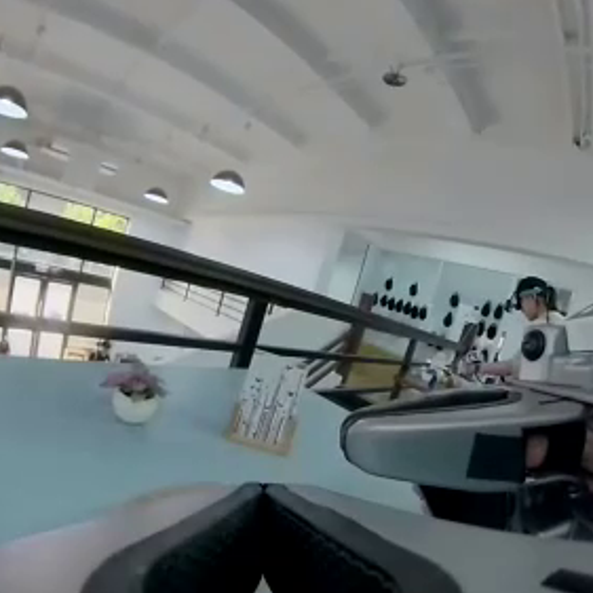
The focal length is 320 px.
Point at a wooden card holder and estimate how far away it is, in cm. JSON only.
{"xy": [264, 408], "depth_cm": 48.6}
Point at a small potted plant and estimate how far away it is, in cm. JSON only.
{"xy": [136, 395], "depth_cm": 41.2}
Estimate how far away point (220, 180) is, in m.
4.419
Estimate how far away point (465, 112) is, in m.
2.770
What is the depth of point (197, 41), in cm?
304.2
